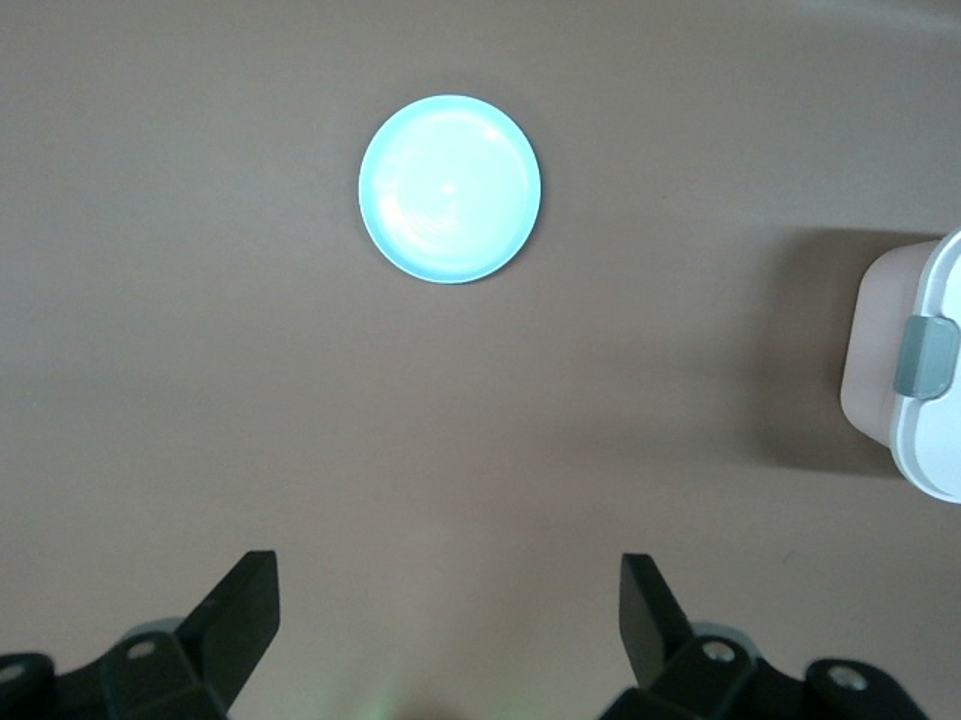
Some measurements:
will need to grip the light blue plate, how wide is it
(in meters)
Approx. 0.184 meters
